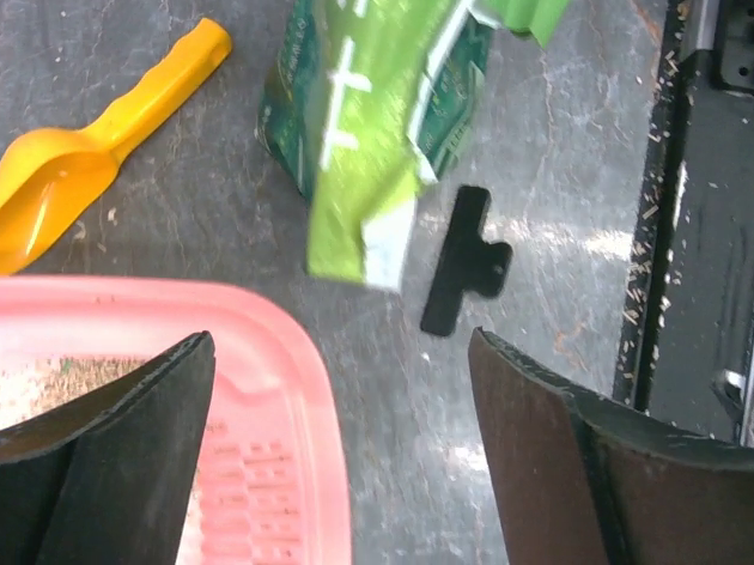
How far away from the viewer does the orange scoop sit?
31.0 centimetres

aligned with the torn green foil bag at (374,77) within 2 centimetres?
No

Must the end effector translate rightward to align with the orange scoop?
No

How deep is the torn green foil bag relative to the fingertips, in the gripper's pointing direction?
7.1 centimetres

